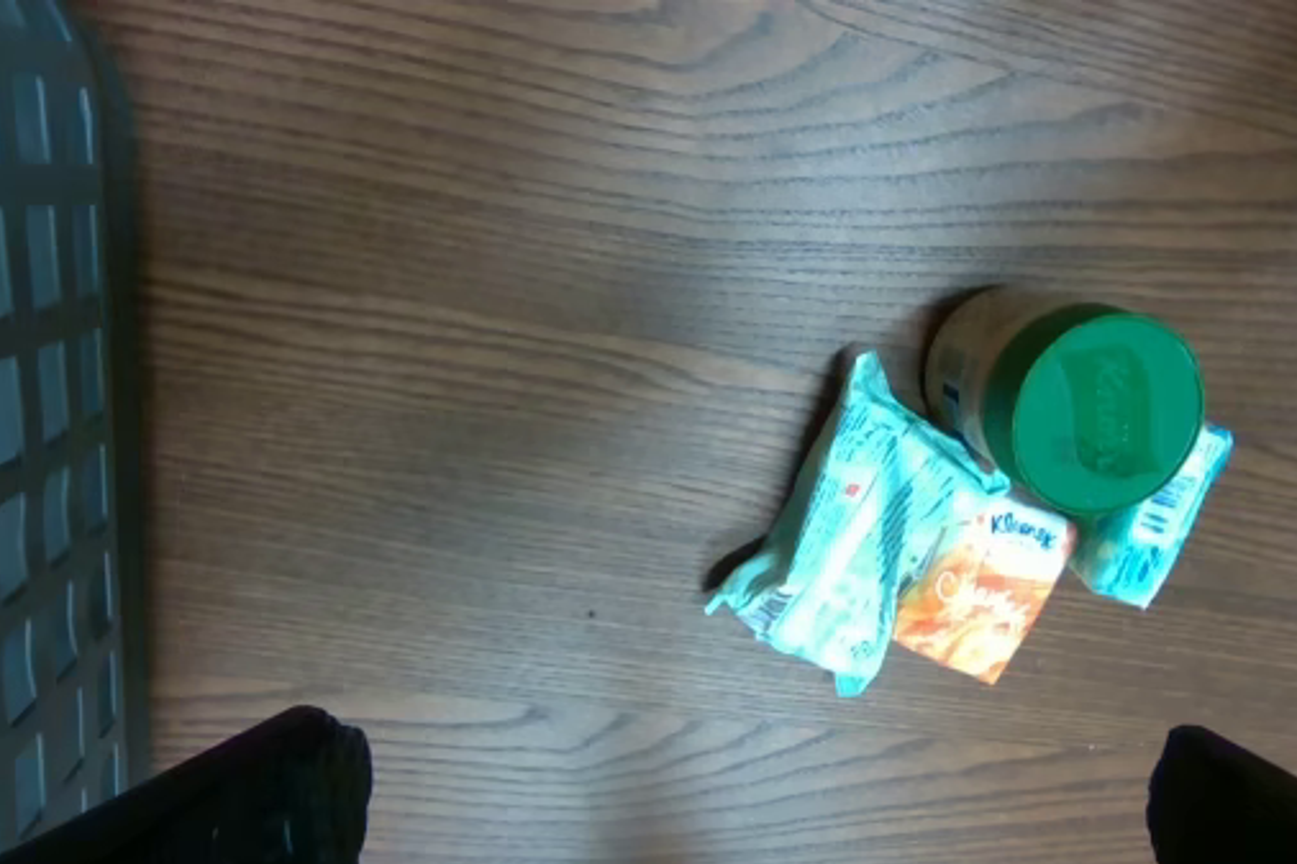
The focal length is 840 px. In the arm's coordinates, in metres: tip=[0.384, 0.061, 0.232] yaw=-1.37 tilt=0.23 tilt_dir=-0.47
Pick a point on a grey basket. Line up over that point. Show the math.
Grey basket: at (39, 662)
Spot straight below the gripper: (663, 384)
Gap right in the picture ≈ -0.178 m
Gap up in the picture ≈ -0.059 m
Picture right, in the arm's axes = (cos(yaw), sin(yaw)) = (cos(-1.37), sin(-1.37)) = (0.199, -0.980)
Picture up, in the arm's axes = (-sin(yaw), cos(yaw)) = (0.980, 0.199)
Move = gap right × picture right + gap up × picture up = -0.178 × (0.199, -0.980) + (-0.059) × (0.980, 0.199) = (-0.093, 0.163) m
New position = tip + move = (0.384, 0.061) + (-0.093, 0.163) = (0.291, 0.224) m
Distance to move = √((-0.093)² + 0.163²) = 0.188 m
Lined up already (within 0.02 m)? 0.188 ≥ 0.02, so no
